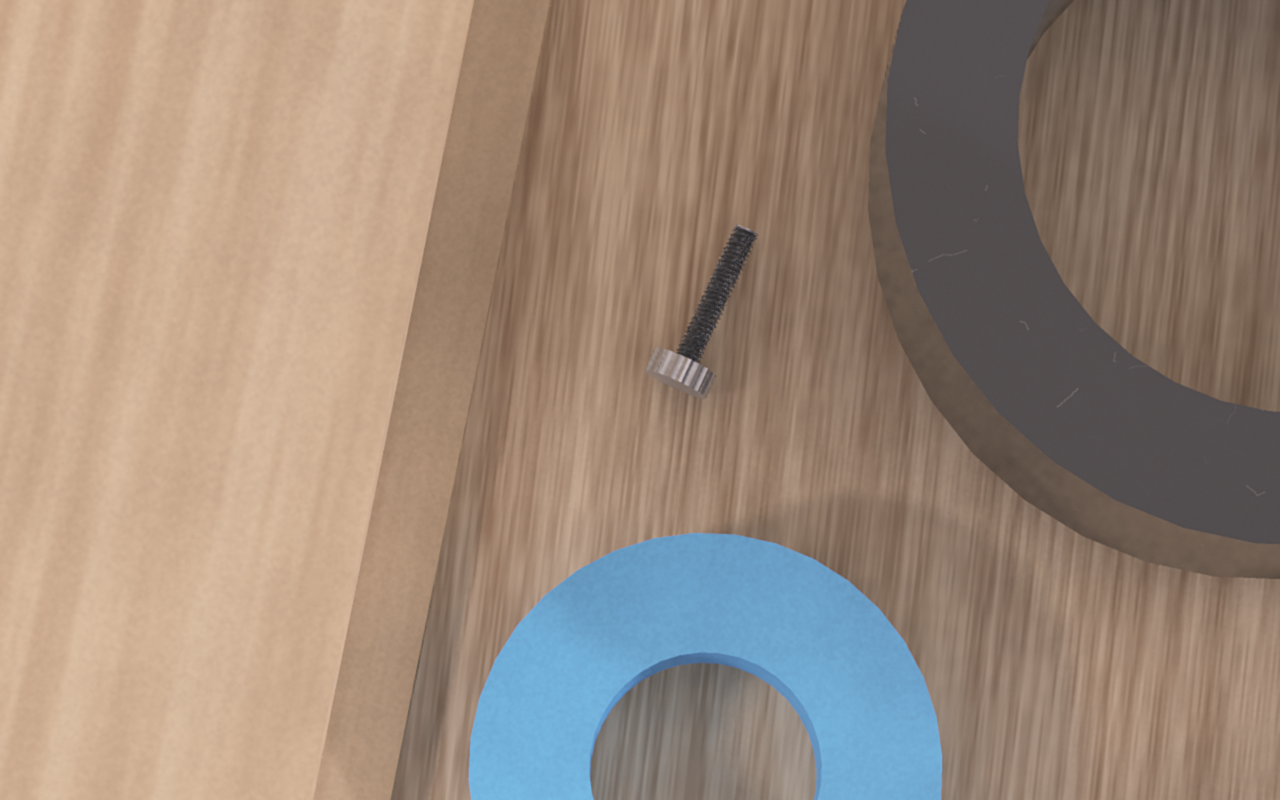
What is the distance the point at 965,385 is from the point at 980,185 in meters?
0.027

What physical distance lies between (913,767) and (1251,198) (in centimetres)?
9.8

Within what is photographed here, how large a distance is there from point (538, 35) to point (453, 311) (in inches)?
1.63

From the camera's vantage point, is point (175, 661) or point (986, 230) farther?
point (986, 230)

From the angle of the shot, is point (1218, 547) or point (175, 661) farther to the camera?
point (1218, 547)

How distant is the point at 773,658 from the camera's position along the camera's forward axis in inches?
27.89

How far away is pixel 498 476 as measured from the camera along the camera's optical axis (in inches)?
28.76

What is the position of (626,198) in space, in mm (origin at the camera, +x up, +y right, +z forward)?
(29, -2, 736)

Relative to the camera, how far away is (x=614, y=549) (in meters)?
0.729

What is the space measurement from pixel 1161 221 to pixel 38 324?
223mm

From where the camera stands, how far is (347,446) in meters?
0.561

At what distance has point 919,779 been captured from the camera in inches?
27.81

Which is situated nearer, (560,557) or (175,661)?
(175,661)

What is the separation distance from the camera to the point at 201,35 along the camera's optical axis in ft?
1.860

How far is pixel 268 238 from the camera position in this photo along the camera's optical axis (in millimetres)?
564

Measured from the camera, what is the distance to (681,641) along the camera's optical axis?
27.90 inches

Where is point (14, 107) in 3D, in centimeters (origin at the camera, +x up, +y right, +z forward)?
(3.2, -6.9, 56.6)
